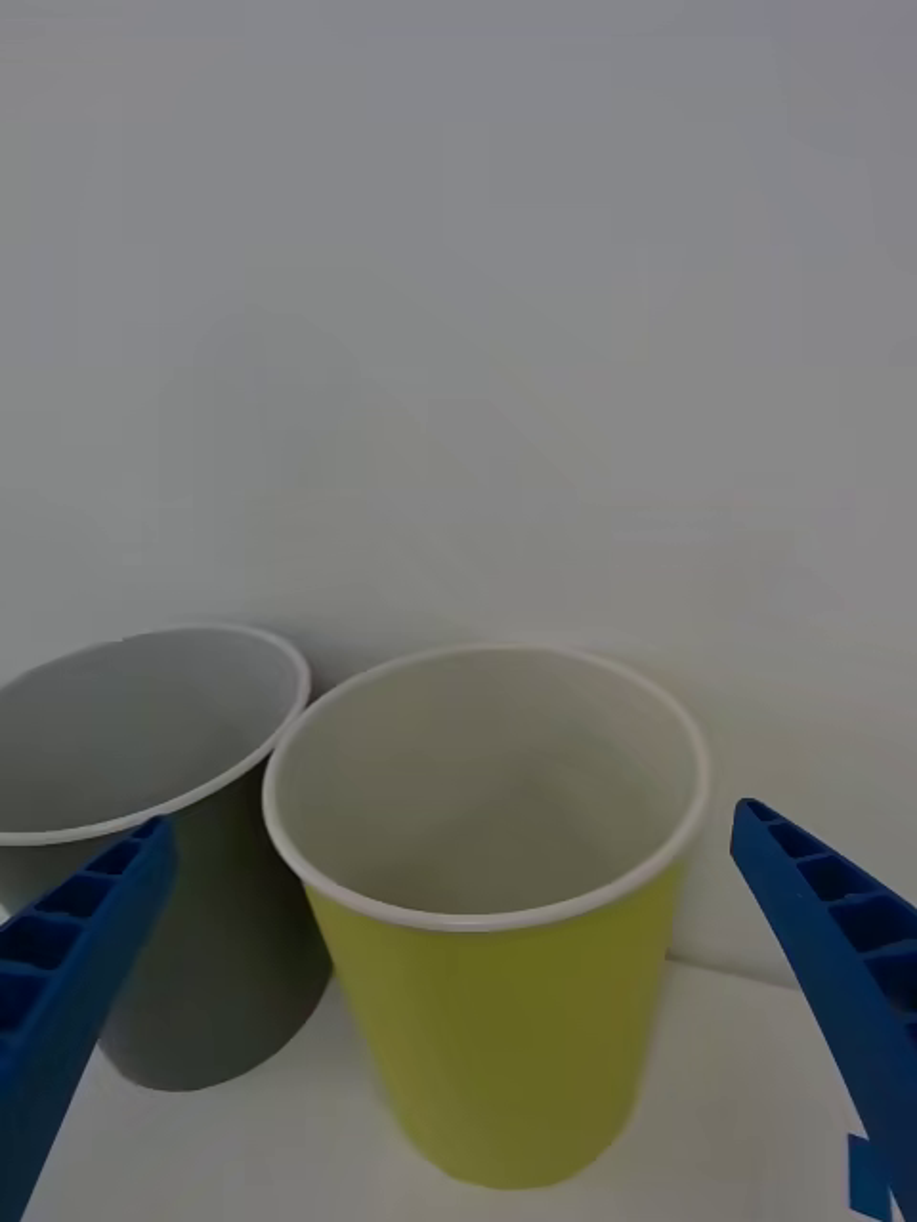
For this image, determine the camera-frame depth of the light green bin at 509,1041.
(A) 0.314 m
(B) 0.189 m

(A) 0.314 m

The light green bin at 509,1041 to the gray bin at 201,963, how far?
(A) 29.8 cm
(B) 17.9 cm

(B) 17.9 cm

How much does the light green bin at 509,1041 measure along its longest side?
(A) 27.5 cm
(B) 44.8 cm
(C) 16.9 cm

(A) 27.5 cm

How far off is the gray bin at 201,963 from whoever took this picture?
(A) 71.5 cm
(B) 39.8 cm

(B) 39.8 cm

